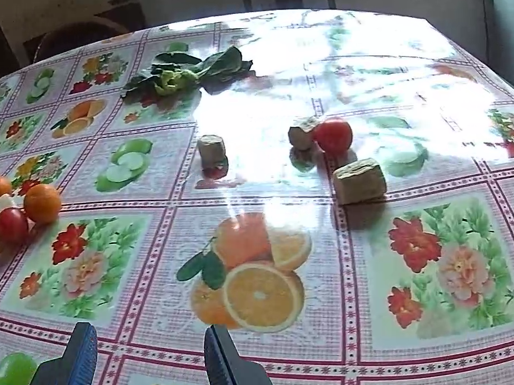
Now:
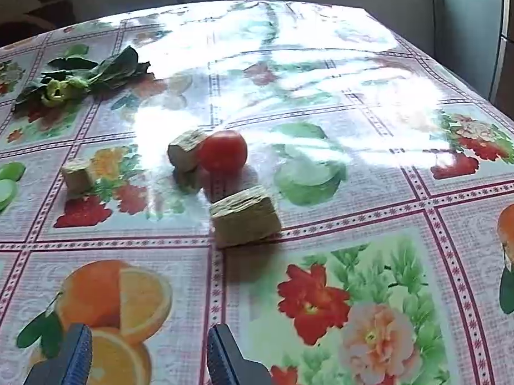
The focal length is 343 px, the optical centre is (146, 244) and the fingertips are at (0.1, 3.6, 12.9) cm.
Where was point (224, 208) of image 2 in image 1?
[347, 172]
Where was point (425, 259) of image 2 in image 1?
[490, 215]
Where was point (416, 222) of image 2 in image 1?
[482, 189]
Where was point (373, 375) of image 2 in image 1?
[463, 293]
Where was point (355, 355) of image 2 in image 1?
[449, 279]
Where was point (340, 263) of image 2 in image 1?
[431, 216]
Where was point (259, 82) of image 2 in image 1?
[349, 82]
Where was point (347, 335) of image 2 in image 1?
[442, 265]
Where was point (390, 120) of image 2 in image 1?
[457, 116]
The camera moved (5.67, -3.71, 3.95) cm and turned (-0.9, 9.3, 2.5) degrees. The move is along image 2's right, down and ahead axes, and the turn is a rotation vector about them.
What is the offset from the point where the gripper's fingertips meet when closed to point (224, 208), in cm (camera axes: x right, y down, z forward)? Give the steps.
In image 1: (347, 172)
Lens distortion: too large to triangulate
Estimated depth ≈ 17.3 cm
Right of the camera = (x - centre x) × depth / focal length = (224 - 146) × 17.3 / 343 = 3.9 cm
Down from the camera = (y - centre y) × depth / focal length = (208 - 244) × 17.3 / 343 = -1.8 cm
Offset = (right, down, depth) - fingertips = (3.9, -1.8, 17.3) - (0.1, 3.6, 12.9) = (3.8, -5.4, 4.4) cm
Between the fingers? no
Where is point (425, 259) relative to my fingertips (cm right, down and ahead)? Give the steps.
In image 1: (490, 215)
Lens distortion: too large to triangulate
Estimated depth ≈ 12.5 cm
Right of the camera ≈ 13.5 cm
Down from the camera ≈ 0.8 cm
Offset = (right, down, depth) - fingertips = (13.5, 0.8, 12.5) - (0.1, 3.6, 12.9) = (13.4, -2.8, -0.4) cm
Between the fingers? no
